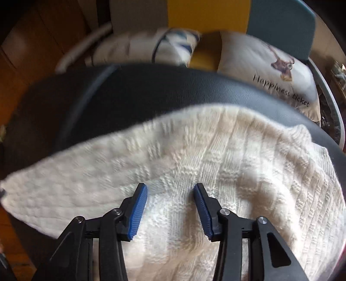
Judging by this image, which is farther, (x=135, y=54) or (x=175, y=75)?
(x=135, y=54)

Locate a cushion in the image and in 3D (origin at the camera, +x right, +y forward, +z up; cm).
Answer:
(270, 71), at (35.6, 31.4, 28.0)

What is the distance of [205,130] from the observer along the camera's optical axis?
142 millimetres

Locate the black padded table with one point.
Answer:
(173,91)

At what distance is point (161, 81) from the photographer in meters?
0.205

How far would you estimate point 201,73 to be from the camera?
20.4cm

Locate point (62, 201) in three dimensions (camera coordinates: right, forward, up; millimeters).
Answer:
(-155, 133, -74)

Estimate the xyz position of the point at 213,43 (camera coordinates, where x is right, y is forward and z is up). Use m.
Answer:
(0.205, 0.456, 0.508)

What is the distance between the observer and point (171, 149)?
13.7 cm

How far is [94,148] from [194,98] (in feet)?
0.525

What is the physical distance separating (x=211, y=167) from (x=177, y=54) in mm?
438

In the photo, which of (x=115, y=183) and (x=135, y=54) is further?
(x=135, y=54)

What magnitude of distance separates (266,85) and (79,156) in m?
0.551

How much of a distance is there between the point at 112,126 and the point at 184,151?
0.118 metres

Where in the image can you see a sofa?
(205, 15)

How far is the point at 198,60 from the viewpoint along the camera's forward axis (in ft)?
1.525

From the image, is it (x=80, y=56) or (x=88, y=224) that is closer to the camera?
(x=88, y=224)

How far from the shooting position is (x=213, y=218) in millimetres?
71

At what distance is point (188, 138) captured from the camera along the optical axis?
0.140 metres

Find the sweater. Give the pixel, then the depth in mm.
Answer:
(216, 173), 123 mm

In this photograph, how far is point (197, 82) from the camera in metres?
0.196
